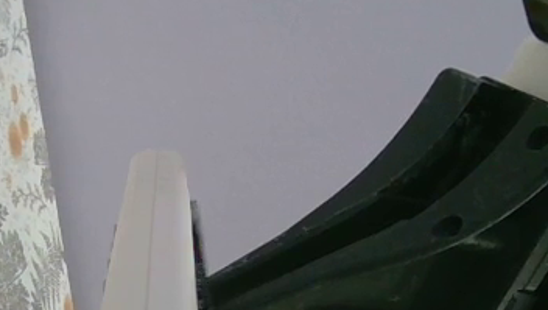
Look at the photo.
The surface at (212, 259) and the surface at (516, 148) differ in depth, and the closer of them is the surface at (516, 148).
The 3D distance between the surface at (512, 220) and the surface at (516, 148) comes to 2 cm.
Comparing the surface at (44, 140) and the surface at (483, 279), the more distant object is the surface at (44, 140).
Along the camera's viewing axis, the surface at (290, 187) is 84 cm out.
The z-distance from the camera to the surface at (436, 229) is 20 cm.
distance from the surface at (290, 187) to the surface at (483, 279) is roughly 64 cm
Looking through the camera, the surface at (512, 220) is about 20 cm away.
